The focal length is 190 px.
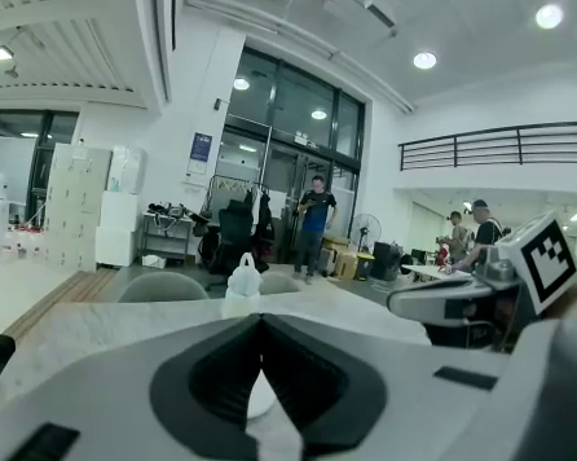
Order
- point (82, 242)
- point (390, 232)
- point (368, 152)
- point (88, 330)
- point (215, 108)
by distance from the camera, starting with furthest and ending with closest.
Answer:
point (390, 232) → point (368, 152) → point (215, 108) → point (82, 242) → point (88, 330)

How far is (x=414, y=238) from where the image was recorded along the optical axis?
5436 millimetres

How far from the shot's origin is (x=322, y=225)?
132.51 inches

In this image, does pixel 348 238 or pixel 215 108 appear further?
pixel 348 238

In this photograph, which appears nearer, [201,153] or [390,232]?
[201,153]

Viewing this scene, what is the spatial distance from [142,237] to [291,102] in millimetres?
3934

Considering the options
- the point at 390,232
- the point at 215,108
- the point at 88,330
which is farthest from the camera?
the point at 390,232

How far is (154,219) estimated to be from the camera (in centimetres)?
220.3

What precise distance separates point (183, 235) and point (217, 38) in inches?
146.76

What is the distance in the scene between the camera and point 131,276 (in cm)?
195.4

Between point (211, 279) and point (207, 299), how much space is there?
6.746 feet

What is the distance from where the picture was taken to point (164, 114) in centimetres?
237.5

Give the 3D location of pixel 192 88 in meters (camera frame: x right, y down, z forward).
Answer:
(-1.531, -2.371, 2.510)

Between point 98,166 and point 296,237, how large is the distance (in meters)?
3.666

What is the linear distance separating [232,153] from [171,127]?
45.05 inches

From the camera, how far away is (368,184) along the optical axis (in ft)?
14.920

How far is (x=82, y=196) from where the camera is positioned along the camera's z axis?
1674 mm

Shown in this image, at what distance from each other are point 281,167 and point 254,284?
3.635 m

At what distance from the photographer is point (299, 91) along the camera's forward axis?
3839 mm

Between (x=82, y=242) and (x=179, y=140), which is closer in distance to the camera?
(x=82, y=242)

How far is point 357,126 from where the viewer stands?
4.770 m

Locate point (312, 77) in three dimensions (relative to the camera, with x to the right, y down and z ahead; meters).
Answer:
(0.691, -3.627, 3.919)

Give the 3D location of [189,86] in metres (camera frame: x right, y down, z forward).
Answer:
(-1.570, -2.413, 2.477)
